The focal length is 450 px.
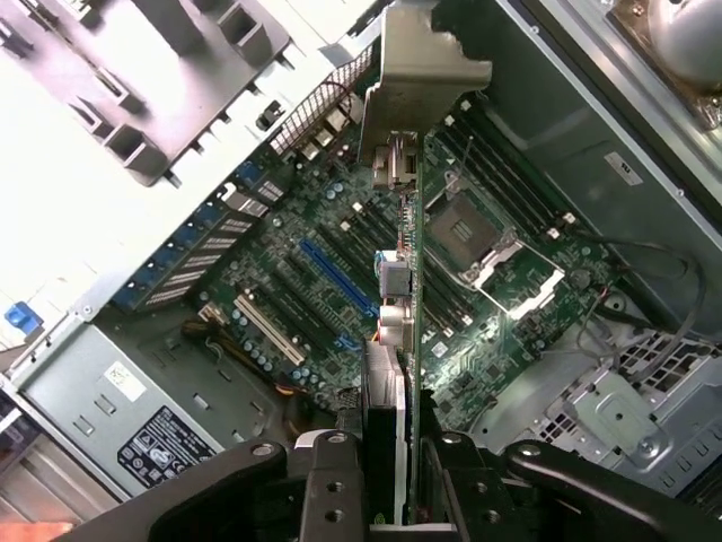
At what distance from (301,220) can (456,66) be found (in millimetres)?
337

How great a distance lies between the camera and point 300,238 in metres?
0.426

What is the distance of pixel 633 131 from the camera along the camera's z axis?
0.278 meters

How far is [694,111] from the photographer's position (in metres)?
0.449

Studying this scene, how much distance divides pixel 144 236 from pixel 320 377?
8.76 inches

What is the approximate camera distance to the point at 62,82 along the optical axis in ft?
1.388

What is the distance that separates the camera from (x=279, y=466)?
0.320 ft

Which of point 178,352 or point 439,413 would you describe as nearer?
point 178,352

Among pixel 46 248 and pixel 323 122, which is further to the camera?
pixel 46 248

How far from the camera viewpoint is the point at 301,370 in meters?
0.431

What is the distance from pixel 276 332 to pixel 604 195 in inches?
12.22

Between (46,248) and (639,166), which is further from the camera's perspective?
(46,248)

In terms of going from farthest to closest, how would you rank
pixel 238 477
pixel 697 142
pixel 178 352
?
pixel 697 142
pixel 178 352
pixel 238 477

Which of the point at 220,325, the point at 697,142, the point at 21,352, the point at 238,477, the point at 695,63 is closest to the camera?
the point at 238,477

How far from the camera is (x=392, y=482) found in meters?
0.118

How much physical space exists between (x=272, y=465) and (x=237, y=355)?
0.337 meters

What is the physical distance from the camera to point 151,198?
17.33 inches

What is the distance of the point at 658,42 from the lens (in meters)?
0.431

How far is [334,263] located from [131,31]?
0.298 m

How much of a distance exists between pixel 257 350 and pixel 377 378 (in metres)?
0.314

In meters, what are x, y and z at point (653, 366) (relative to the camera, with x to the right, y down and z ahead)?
(0.241, 0.074, 0.360)

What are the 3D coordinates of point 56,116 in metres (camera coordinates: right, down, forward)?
(-0.299, -0.158, 0.434)

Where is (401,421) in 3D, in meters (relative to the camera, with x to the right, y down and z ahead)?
(0.011, 0.039, 0.120)
